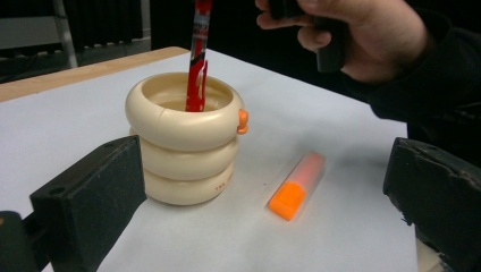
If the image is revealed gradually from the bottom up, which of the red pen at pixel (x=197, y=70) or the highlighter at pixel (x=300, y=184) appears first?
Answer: The highlighter
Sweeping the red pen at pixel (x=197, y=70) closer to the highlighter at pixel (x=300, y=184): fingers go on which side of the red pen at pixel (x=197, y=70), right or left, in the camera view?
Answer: Left
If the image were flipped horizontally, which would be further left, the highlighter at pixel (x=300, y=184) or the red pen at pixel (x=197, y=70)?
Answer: The highlighter
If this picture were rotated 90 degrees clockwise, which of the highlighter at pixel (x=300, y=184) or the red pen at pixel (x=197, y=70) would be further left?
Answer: The highlighter
